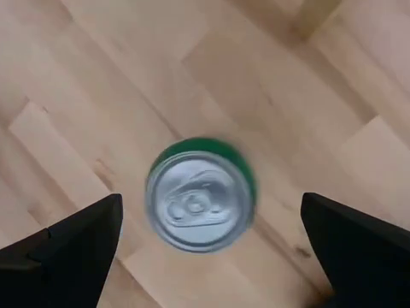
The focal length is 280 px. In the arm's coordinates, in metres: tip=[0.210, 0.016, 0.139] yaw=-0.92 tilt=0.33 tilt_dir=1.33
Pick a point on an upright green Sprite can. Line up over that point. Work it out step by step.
Upright green Sprite can: at (200, 201)
Going straight down, the gripper lands at: (228, 177)
Offset right in the image: about -0.017 m
Offset up in the image: about -0.016 m
Image right, in the arm's axes = (cos(yaw), sin(yaw)) = (cos(-0.92), sin(-0.92)) = (0.606, -0.796)
Image up, in the arm's axes = (-sin(yaw), cos(yaw)) = (0.796, 0.606)
Move = offset right * image right + offset up * image up = -0.017 * (0.606, -0.796) + (-0.016) * (0.796, 0.606) = (-0.023, 0.004) m
New position = tip + move = (0.210, 0.016) + (-0.023, 0.004) = (0.187, 0.020) m
Distance to move = sqrt((-0.023)^2 + 0.004^2) = 0.023 m
Lined up before moving (within 0.02 m)? 0.023 >= 0.02, so no
